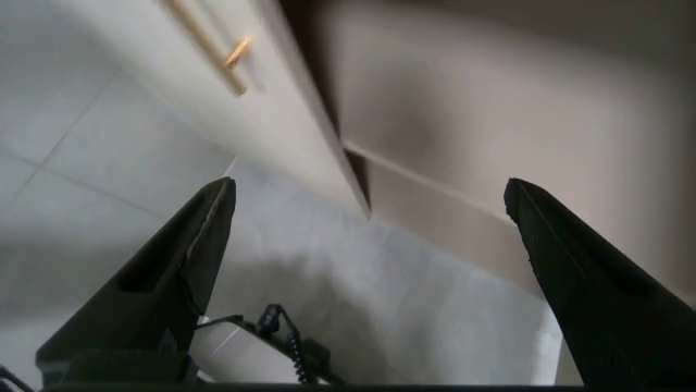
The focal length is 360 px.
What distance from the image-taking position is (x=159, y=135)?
28.22 inches

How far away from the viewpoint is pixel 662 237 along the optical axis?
0.32 metres

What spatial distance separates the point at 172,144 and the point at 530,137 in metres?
0.68

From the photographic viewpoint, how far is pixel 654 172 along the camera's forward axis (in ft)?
1.12

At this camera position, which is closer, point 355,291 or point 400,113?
point 400,113

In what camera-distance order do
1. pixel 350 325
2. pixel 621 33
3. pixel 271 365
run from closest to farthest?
pixel 621 33, pixel 271 365, pixel 350 325

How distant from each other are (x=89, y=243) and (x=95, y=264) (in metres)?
0.06

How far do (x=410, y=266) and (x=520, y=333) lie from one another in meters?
0.24

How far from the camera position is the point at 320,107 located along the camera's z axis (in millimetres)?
372

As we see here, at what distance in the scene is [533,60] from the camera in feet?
1.33

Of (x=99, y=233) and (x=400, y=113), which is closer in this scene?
(x=400, y=113)

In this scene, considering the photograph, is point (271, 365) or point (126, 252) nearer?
point (271, 365)

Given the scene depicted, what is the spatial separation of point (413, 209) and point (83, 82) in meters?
0.58

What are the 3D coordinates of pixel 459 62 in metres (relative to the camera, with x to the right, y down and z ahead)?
(0.136, -0.157, 0.424)

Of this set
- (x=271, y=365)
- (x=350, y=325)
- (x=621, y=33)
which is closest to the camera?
(x=621, y=33)

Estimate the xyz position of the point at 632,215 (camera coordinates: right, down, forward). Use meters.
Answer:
(0.269, 0.019, 0.332)

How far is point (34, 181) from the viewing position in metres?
0.56

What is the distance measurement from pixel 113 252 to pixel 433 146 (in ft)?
2.31

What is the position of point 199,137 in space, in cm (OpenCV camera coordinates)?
(-32.8, -12.8, 80.5)

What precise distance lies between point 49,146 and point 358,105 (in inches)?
19.51

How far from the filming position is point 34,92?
51.1 cm

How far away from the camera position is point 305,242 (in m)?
0.83

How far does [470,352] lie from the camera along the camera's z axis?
2.229 feet
